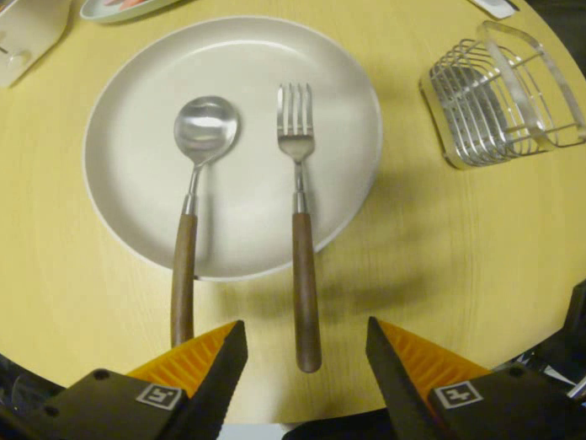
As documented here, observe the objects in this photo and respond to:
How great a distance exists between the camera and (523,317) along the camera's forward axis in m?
0.20

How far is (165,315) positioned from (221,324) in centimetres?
4.4

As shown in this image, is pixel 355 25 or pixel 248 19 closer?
pixel 248 19

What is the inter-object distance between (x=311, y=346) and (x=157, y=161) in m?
0.16

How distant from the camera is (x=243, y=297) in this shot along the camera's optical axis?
0.591ft

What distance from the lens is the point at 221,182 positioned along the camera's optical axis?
0.18 m

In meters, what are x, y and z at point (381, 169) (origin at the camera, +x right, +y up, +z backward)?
(0.064, 0.043, -0.190)

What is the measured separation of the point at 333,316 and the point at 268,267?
0.07 metres

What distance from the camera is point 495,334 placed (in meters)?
0.19

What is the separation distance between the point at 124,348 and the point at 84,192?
0.483ft

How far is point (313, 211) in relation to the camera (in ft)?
0.56

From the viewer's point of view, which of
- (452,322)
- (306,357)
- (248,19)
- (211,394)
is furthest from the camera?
(452,322)

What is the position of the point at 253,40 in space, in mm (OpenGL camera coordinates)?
(-34, 158, -169)

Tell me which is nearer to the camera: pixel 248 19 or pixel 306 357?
pixel 306 357

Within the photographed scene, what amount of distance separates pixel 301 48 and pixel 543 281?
35.5cm

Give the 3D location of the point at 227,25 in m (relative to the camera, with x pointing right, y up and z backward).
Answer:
(-0.054, 0.169, -0.155)

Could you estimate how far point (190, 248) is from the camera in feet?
0.46

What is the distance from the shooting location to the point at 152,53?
0.15m

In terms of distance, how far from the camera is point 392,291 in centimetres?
18.7

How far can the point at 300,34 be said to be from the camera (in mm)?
162

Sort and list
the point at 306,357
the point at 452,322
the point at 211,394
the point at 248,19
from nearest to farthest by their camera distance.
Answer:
the point at 211,394 < the point at 306,357 < the point at 248,19 < the point at 452,322

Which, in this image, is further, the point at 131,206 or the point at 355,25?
the point at 355,25

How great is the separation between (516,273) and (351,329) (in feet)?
0.58
